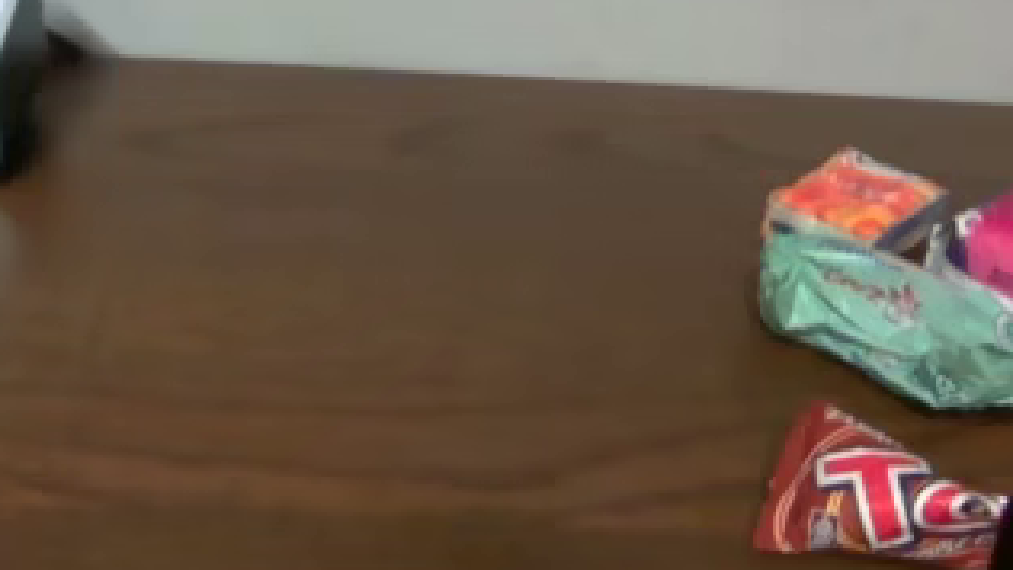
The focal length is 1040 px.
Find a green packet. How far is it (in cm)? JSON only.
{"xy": [924, 331], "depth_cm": 38.0}
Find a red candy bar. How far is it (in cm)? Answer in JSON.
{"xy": [860, 501], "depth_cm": 30.7}
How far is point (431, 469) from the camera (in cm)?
34.0
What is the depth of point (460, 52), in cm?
61.2
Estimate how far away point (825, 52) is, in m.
0.620
